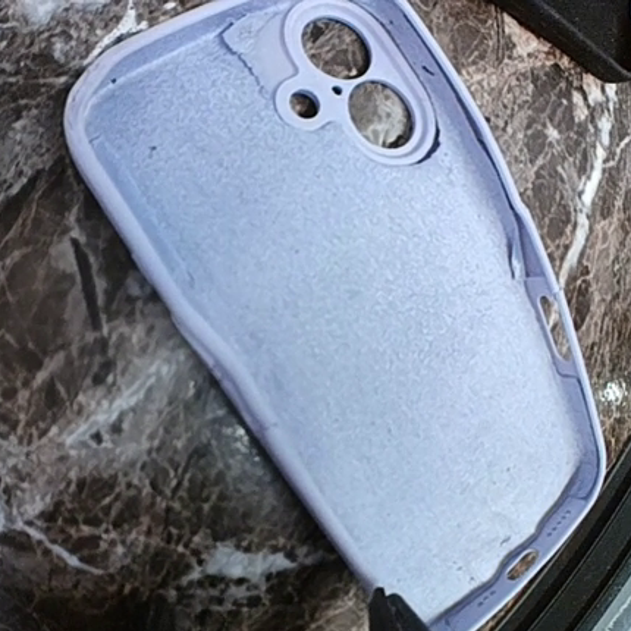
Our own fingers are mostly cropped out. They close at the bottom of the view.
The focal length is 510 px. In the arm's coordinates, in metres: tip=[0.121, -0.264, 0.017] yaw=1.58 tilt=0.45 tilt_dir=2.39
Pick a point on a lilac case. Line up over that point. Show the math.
Lilac case: at (357, 286)
Going straight down, the gripper lands at: (257, 599)
Gap right in the picture ≈ 0.020 m
Gap up in the picture ≈ 0.067 m
Picture right, in the arm's axes = (cos(yaw), sin(yaw)) = (cos(1.58), sin(1.58)) = (-0.009, 1.000)
Picture up, in the arm's axes = (-sin(yaw), cos(yaw)) = (-1.000, -0.009)
Move = gap right × picture right + gap up × picture up = 0.020 × (-0.009, 1.000) + 0.067 × (-1.000, -0.009) = (-0.067, 0.019) m
Goal = tip + move = (0.121, -0.264) + (-0.067, 0.019) = (0.054, -0.245) m
Distance to move = √((-0.067)² + 0.019²) = 0.070 m
Lined up already (within 0.02 m)? 0.070 ≥ 0.02, so no
